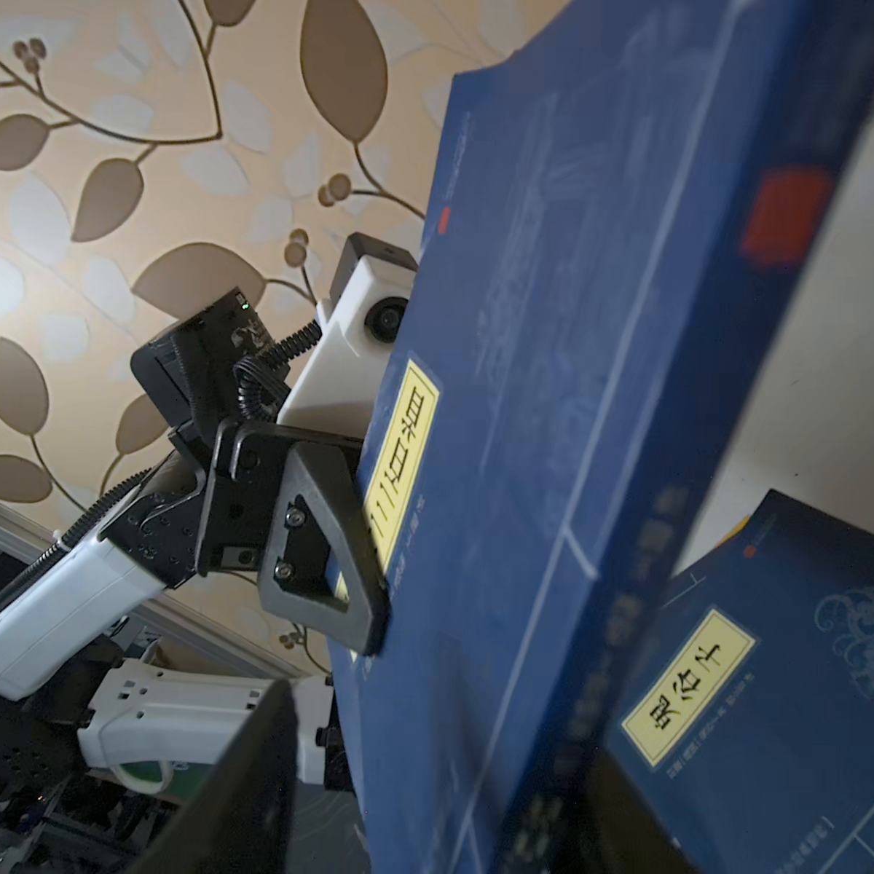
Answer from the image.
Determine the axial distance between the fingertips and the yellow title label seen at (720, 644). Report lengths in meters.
About 0.15 m along the axis.

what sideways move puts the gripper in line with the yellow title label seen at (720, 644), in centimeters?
Roughly 19 cm to the right for the yellow title label seen at (720, 644).

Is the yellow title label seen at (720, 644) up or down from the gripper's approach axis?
In the gripper's frame, pointing straight at the yellow title label seen at (720, 644) requires the gripper to move down.

